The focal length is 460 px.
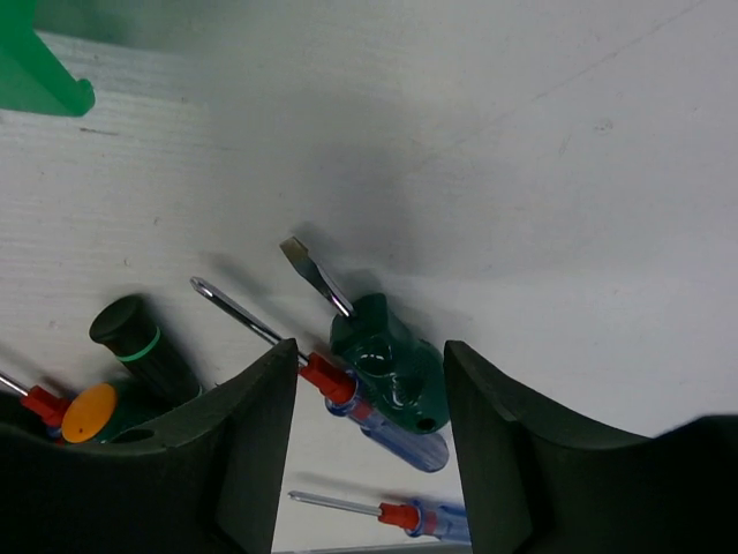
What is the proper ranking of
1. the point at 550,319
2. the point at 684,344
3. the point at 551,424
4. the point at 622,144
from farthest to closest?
the point at 684,344 → the point at 550,319 → the point at 622,144 → the point at 551,424

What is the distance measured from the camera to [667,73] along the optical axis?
13.7 centimetres

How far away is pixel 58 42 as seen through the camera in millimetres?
109

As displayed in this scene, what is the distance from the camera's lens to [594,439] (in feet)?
0.217

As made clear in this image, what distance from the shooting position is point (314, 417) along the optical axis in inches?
8.38

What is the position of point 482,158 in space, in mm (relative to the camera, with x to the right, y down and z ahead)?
(35, -39, 145)

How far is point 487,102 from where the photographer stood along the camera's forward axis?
0.440ft

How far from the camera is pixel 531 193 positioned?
15.6 centimetres

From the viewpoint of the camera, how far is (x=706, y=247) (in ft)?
0.604

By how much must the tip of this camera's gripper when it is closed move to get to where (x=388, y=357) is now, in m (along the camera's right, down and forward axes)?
(0.007, 0.004, 0.012)

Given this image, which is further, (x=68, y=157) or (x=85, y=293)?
(x=85, y=293)

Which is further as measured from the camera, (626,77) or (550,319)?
(550,319)

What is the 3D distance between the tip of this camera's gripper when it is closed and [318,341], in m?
0.040

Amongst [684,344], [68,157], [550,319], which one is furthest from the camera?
[684,344]

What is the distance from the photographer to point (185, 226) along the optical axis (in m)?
0.144

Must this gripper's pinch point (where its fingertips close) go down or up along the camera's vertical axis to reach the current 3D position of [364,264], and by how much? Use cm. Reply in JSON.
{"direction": "up", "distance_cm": 2.9}

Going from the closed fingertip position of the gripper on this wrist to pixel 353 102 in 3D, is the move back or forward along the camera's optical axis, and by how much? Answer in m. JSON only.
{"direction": "back", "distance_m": 0.020}

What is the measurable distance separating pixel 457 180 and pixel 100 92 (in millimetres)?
105

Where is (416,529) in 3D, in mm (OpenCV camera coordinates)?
(25, 149, 270)

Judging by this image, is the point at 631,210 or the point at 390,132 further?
the point at 631,210

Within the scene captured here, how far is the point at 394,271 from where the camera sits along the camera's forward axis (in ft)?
0.549

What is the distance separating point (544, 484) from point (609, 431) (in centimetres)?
1.8

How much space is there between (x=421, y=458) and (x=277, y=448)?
11.5cm

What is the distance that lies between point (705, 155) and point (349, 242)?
12.8 centimetres

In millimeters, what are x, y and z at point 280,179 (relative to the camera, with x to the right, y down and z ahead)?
(-29, -31, 139)

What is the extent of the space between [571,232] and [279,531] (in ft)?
0.804

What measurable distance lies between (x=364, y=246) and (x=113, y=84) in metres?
0.086
